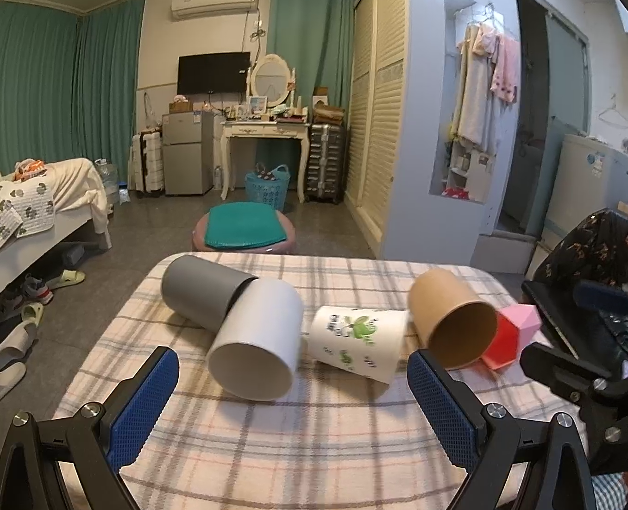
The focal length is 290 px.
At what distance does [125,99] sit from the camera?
7.577 ft

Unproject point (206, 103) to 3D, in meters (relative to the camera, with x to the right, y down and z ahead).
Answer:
(-1.038, -1.532, 2.412)

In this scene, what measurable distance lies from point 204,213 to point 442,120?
178.7 centimetres

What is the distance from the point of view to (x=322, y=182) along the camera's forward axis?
2443mm

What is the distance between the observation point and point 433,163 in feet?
4.256

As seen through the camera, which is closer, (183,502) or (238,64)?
(183,502)

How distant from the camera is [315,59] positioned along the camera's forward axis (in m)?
2.283

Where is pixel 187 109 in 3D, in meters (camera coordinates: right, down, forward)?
(-1.121, -1.358, 2.180)

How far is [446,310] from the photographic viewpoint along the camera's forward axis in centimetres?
23.7

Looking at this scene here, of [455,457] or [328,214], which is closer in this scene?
[455,457]

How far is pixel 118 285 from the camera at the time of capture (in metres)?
1.144

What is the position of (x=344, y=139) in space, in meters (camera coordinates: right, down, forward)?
(0.280, -1.012, 2.344)

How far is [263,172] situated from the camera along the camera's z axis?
2.113 meters

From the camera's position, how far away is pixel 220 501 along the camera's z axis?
0.130 metres

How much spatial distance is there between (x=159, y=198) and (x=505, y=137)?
2.833 meters

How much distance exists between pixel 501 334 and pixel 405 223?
1.237m

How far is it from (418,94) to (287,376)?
1.377 m

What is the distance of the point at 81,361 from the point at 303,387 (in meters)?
0.983

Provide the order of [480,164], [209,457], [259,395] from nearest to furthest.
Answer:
[209,457], [259,395], [480,164]

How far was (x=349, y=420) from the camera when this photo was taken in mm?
207

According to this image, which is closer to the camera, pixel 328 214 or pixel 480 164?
pixel 480 164

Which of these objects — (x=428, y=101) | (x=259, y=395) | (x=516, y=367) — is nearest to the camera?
(x=259, y=395)

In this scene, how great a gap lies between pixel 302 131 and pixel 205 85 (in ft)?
3.735
